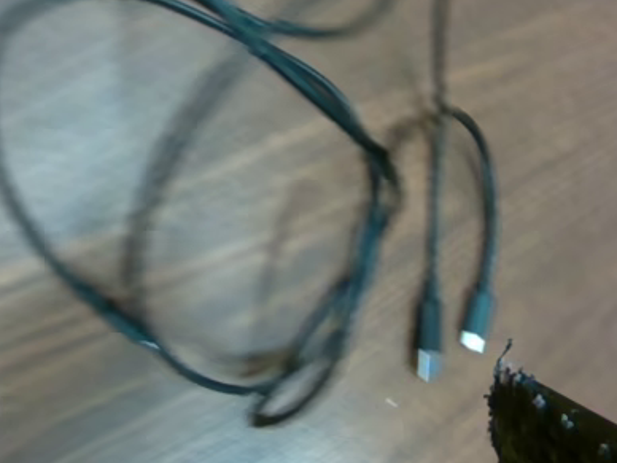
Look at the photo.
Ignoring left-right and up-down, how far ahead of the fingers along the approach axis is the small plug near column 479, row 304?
approx. 148 mm
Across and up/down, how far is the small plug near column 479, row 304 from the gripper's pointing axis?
119 mm right / 87 mm down
